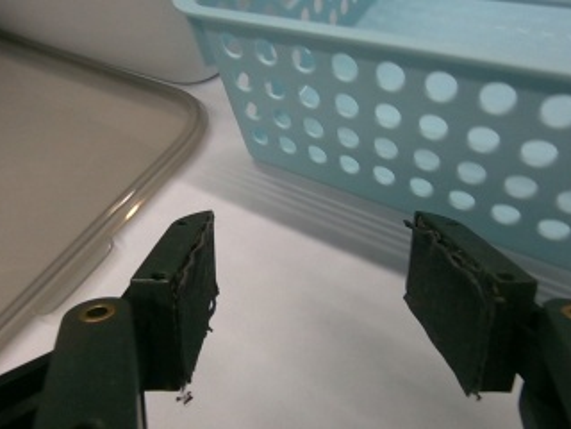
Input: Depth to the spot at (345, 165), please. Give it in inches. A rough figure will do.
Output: 6in
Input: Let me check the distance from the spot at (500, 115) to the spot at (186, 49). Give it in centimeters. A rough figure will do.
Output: 18cm
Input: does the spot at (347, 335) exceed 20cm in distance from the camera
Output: no
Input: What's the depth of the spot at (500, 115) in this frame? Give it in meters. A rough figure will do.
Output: 0.11m
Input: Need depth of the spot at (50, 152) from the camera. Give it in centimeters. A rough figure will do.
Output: 23cm
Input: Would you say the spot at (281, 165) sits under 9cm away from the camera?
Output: no
